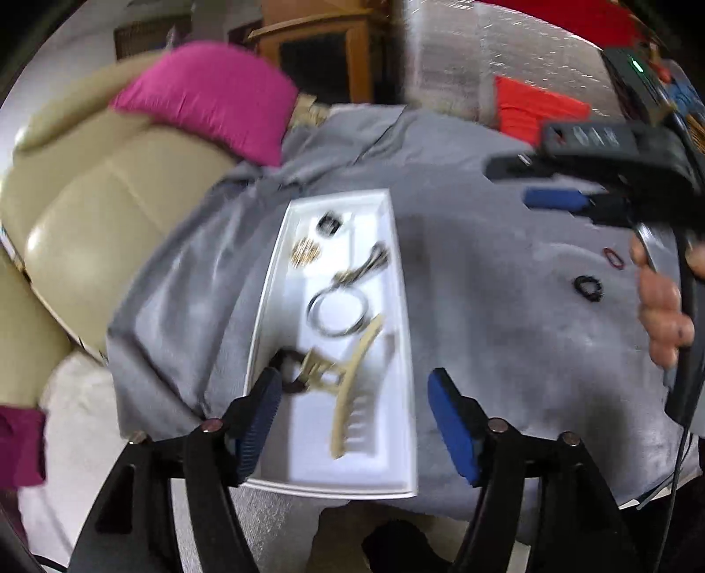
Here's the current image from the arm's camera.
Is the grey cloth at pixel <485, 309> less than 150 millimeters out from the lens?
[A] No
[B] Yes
A

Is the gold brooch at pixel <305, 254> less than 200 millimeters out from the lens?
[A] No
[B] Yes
A

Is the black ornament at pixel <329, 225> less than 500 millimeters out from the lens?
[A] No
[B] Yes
B

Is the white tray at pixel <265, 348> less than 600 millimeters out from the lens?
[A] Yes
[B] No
A

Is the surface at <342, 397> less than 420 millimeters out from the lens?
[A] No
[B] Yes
B

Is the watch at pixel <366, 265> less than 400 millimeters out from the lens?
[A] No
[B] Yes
B

